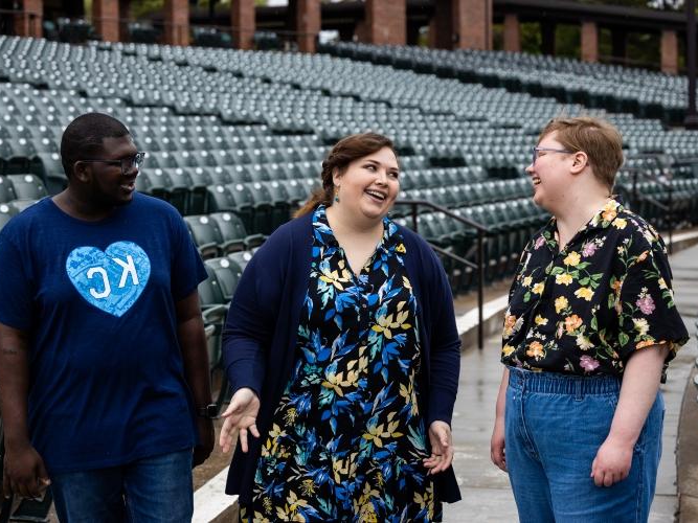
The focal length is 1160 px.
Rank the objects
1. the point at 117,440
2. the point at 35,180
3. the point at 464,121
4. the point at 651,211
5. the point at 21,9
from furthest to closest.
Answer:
the point at 21,9, the point at 464,121, the point at 651,211, the point at 35,180, the point at 117,440

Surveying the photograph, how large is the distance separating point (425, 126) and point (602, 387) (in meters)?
23.2

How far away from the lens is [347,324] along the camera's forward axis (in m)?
3.46

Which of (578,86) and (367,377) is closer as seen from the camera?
(367,377)

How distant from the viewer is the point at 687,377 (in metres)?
9.25

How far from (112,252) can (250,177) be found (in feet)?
40.8

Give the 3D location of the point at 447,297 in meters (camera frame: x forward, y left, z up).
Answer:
(3.71, -0.32, -0.12)

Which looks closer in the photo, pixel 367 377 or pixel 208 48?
pixel 367 377

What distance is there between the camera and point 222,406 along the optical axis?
24.1ft

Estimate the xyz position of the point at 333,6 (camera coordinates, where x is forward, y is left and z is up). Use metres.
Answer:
(51.22, 0.70, 11.28)

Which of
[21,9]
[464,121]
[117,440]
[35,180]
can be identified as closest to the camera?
[117,440]

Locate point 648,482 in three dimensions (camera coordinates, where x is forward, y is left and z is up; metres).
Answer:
(3.37, -0.87, -0.64)

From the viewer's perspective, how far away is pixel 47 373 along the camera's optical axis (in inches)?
129

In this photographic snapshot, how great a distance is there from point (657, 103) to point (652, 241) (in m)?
36.4

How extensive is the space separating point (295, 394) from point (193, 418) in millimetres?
317

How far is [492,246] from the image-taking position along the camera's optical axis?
581 inches

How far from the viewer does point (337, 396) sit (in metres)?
3.45

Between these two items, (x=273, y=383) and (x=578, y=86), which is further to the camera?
(x=578, y=86)

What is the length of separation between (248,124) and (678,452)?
16.6 meters

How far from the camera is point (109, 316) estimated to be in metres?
3.27

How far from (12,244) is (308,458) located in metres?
1.06

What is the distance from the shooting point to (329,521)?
3.47 m

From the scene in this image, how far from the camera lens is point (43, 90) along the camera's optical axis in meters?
21.7
